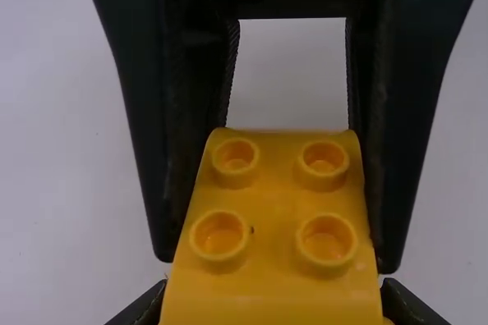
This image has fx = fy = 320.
[INFO] hand-cam up/down offset from the tool axis to the yellow block near (275, 266): up by 4 centimeters
